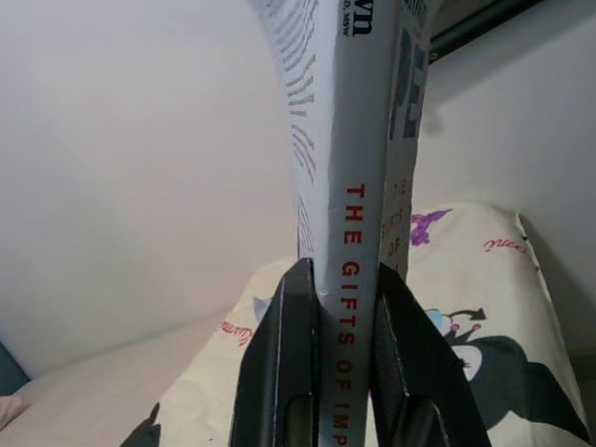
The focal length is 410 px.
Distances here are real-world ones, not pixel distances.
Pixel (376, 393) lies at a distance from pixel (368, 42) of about 6.5cm.
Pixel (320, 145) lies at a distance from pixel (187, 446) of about 63.9cm.
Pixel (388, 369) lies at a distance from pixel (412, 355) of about 0.6cm.
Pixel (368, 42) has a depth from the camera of 6.7cm.
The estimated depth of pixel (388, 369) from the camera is 7.4cm.
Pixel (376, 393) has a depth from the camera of 8.0cm.
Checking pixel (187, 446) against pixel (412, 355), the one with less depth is pixel (412, 355).
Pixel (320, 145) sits 7.4cm from the camera.
